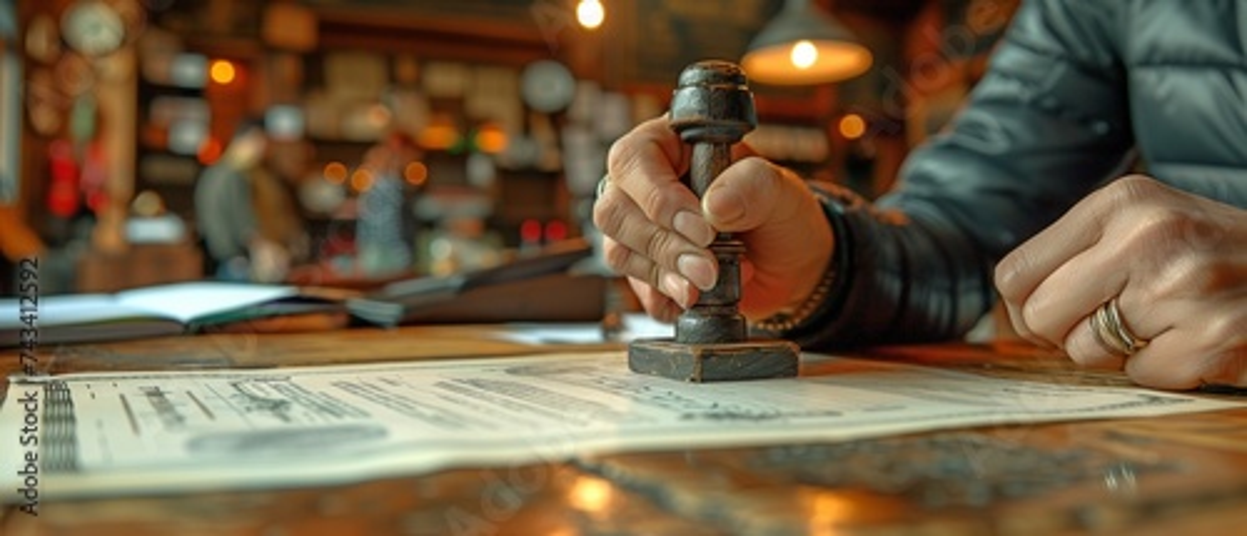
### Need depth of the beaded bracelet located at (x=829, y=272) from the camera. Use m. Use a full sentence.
From where the picture was taken, the beaded bracelet located at (x=829, y=272) is about 0.602 m away.

